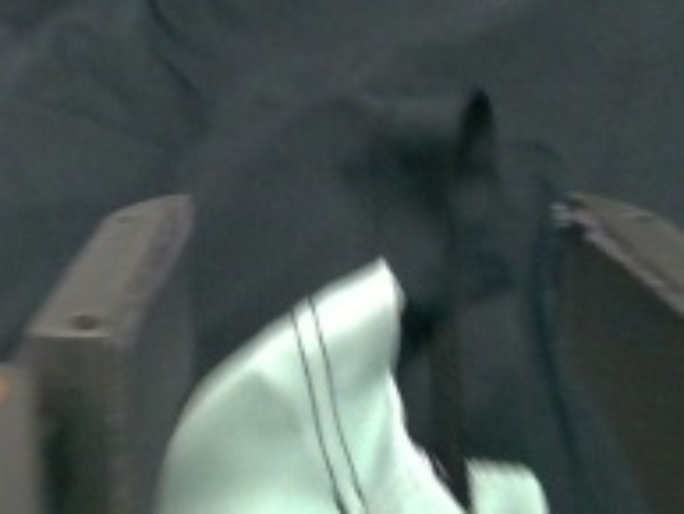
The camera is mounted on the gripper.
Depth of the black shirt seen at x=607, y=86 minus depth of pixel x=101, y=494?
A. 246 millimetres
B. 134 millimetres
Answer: B
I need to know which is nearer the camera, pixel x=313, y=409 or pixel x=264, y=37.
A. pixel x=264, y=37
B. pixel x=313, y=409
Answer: B
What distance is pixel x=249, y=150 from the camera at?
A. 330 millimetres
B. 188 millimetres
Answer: B
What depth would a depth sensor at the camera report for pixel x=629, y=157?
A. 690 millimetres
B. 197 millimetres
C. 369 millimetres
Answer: B
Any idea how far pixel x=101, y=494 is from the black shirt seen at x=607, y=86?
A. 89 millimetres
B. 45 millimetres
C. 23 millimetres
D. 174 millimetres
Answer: D
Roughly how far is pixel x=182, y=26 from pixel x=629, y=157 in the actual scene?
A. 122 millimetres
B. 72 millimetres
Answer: A
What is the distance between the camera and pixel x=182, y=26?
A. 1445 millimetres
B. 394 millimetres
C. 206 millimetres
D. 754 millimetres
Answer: C
